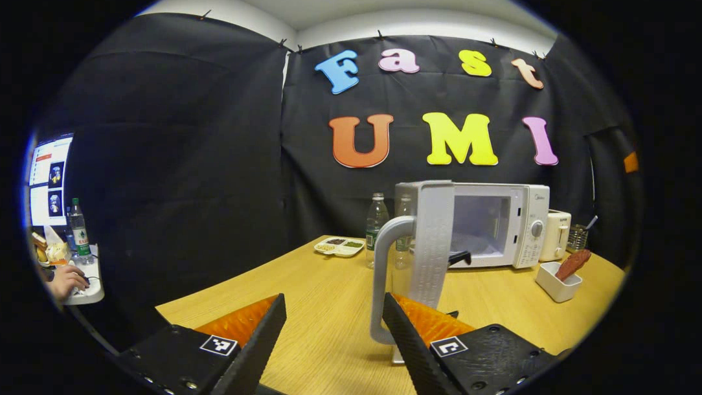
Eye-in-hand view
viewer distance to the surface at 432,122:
0.852 meters
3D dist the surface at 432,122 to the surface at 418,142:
0.141 meters
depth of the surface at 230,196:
0.739 meters
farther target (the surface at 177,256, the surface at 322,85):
the surface at 322,85
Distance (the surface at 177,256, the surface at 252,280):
0.441 meters
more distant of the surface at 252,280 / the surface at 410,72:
the surface at 410,72
